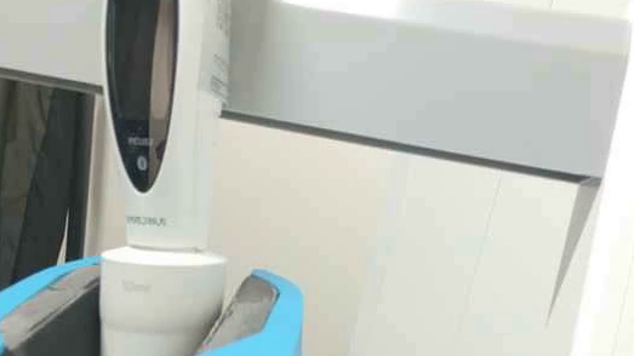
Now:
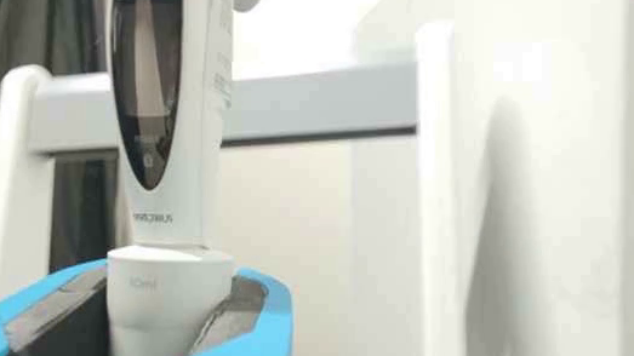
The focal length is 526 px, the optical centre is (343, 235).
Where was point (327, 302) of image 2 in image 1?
[320, 237]
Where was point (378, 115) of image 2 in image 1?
[530, 141]
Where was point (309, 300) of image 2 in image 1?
[300, 231]
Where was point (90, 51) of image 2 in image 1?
out of view
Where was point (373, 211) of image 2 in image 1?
[421, 200]
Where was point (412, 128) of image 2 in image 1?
[585, 178]
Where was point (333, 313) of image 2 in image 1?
[324, 250]
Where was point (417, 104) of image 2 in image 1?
[611, 139]
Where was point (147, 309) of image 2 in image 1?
moved
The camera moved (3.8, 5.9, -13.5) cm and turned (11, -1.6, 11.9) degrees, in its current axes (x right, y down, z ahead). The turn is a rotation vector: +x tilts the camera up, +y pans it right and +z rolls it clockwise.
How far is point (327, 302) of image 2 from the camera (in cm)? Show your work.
In image 1: (320, 237)
Lens distortion: small
Corrected for the turn = (320, 237) rotated by (-11, 1.6, -11.9) degrees = (346, 342)
Parallax in y = 342 - 302 = 40 px
Pixels from centre = 342 - 235 = 107 px
Depth = (focal length * move down - pixels from centre * move ahead) / parallax = (526 * 5.9 - 107 * (-13.5)) / 40 = (3103.4 - (-1444.5)) / 40 = 4547.9 / 40 = 113.7 cm
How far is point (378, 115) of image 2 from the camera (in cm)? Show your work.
In image 1: (530, 141)
Lens distortion: small
Corrected for the turn = (530, 141) rotated by (-11, 1.6, -11.9) degrees = (529, 204)
Parallax in x = 529 - 378 = 151 px
Pixels from centre = 529 - 343 = 186 px
Depth = (focal length * move right - pixels from centre * move ahead) / parallax = (526 * 3.8 - 186 * (-13.5)) / 151 = (1998.8 - (-2511)) / 151 = 4509.8 / 151 = 29.9 cm
